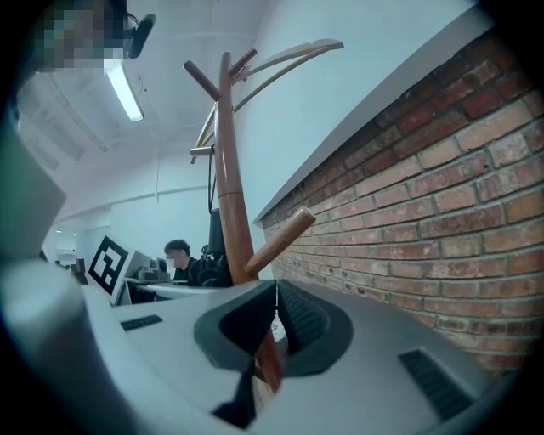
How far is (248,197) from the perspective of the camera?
1827mm

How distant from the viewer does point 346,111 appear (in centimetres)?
26.3

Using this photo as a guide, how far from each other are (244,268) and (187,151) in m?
2.63

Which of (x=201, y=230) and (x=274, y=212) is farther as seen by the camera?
(x=201, y=230)

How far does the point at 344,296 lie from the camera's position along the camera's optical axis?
6.6 centimetres

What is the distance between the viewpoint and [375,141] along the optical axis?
0.32 metres

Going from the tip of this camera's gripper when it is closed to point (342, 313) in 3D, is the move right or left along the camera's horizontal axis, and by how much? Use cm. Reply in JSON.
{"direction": "right", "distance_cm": 4.0}

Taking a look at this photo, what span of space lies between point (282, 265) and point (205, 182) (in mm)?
1729

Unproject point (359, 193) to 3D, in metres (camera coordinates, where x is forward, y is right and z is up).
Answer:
(0.424, 0.314, 0.085)

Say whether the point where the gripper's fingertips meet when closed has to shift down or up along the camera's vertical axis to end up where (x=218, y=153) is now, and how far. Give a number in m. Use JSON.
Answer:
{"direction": "up", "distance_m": 0.140}

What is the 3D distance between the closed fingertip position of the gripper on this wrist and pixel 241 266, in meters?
0.04

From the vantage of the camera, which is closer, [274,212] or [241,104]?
[241,104]

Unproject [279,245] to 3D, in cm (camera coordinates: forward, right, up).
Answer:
(11.4, 0.3, -2.6)

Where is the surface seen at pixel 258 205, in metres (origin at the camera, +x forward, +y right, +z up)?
(1.319, -0.173, 0.114)

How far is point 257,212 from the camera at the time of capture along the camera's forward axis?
1475mm

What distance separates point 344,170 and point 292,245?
71.8 centimetres

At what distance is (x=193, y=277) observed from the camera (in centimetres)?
13.0

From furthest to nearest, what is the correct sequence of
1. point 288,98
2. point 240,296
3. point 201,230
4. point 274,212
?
point 201,230, point 274,212, point 288,98, point 240,296

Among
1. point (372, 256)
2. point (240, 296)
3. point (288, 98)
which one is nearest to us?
point (240, 296)

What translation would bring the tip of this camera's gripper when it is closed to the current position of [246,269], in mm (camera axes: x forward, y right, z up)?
(26, -25, -6)

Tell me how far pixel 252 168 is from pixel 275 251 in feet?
4.64

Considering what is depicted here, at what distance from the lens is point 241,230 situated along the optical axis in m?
0.14

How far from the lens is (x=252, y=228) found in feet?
6.22

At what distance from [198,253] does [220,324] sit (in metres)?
2.00

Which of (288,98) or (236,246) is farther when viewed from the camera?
(288,98)

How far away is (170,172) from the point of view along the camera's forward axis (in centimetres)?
173.2

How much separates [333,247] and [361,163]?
401 millimetres
